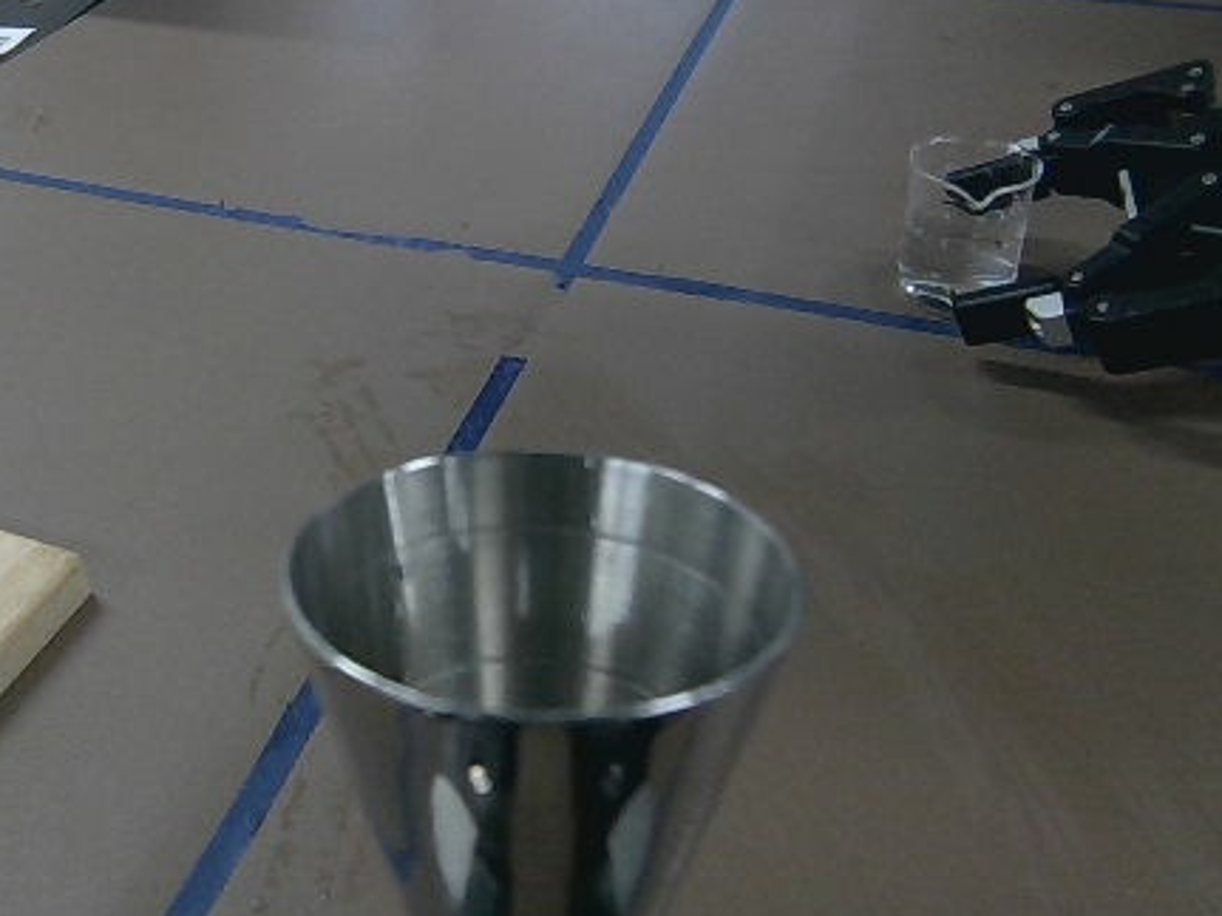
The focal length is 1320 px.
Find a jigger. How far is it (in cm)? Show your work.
Position in the image: (545, 636)
Opposite edges: (330, 721), (749, 721)
Span in pixels = 749 − 330 = 419 px
Actual span ≈ 6.1 cm
Distance = focal length × actual span ÷ span in pixels = 1320 × 6.1 ÷ 419 = 19.2 cm
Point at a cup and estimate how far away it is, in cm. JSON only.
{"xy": [968, 231], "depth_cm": 52.1}
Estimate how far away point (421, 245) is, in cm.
59.9
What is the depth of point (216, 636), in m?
0.405
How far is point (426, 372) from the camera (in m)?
0.516
